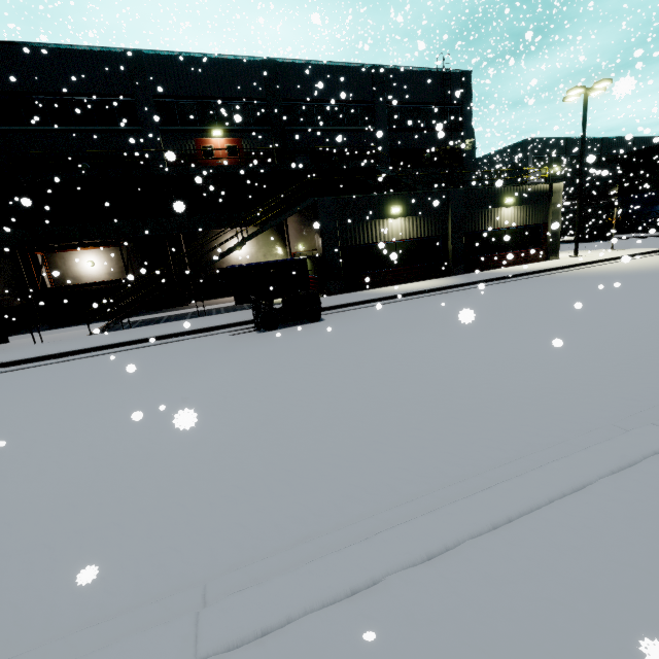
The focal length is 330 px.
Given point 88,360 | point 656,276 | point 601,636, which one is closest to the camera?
point 601,636

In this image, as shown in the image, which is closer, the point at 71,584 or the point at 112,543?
the point at 71,584

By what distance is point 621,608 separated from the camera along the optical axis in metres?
2.09

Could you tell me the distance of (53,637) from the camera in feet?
8.36

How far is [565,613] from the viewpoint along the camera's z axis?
6.87 ft

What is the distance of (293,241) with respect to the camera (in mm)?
23188

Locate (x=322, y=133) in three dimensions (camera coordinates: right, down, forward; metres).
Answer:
(-0.48, -14.19, 23.83)

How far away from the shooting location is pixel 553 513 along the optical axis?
2.82 metres

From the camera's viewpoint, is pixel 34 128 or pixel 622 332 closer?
pixel 622 332

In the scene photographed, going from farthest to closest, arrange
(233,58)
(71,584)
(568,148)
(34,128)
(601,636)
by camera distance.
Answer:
(568,148), (233,58), (34,128), (71,584), (601,636)

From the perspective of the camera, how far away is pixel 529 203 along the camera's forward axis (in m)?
21.2

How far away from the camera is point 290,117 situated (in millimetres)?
23031

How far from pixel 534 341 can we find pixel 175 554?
8.13 metres

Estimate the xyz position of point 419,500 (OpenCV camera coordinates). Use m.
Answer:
(0.92, 1.75, 3.36)

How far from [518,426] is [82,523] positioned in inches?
217

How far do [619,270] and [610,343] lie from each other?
512 inches

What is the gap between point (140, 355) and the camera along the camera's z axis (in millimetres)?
10742

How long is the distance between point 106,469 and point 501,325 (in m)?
9.59

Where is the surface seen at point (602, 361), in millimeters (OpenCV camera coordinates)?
(5231, 621, 6305)

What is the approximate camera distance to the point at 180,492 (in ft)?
13.2

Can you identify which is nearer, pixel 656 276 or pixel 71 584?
pixel 71 584

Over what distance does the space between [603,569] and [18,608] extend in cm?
469

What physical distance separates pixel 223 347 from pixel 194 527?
24.7ft
